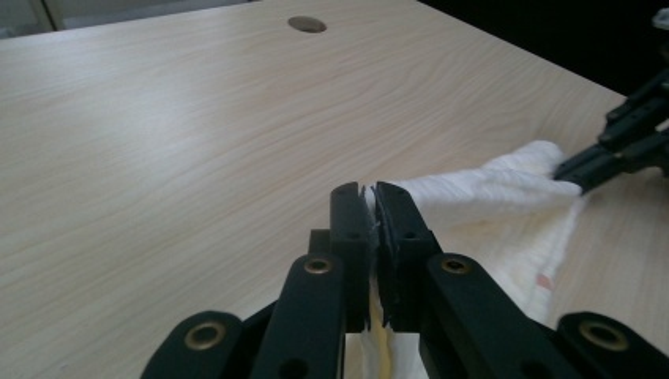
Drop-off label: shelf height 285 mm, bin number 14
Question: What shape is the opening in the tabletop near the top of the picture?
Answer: It is round.

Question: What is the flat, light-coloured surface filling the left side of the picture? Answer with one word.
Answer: Table

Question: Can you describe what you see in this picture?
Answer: My black gripper and another black gripper on the right are holding a white cloth over a light wood-grain table.

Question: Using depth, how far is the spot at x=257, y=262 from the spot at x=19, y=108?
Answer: About 213 millimeters

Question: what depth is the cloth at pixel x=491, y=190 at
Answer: About 224 millimeters

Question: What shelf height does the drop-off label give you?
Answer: 285 mm

